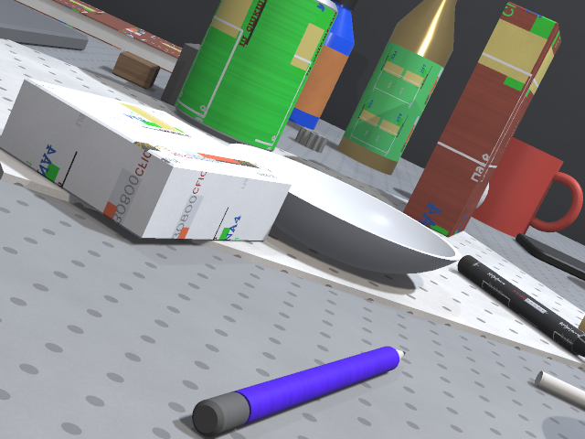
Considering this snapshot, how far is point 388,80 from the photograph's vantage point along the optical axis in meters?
0.898

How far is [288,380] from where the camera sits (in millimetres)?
225

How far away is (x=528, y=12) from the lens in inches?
24.76

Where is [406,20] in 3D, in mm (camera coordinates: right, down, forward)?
(110, -192, 899)

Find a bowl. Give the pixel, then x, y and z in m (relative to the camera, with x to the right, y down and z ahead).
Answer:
(356, 210), at (0.033, -0.004, 0.480)

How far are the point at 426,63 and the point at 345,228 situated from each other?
0.548 meters

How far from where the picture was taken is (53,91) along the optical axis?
32.2cm

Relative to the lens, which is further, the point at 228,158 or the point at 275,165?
the point at 275,165

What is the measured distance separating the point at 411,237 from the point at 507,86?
21.6cm

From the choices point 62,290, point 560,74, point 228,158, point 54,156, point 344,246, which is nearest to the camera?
point 62,290

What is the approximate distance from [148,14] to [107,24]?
1.131 feet

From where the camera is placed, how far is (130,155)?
0.304 meters

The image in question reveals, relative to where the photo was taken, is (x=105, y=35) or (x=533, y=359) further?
(x=105, y=35)

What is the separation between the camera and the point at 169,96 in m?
0.675

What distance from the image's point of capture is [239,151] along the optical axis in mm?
439

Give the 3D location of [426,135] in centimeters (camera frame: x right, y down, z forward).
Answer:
(17.5, -11.0, 122.0)

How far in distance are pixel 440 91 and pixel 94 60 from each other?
1.972ft

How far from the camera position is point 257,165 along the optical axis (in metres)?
0.375
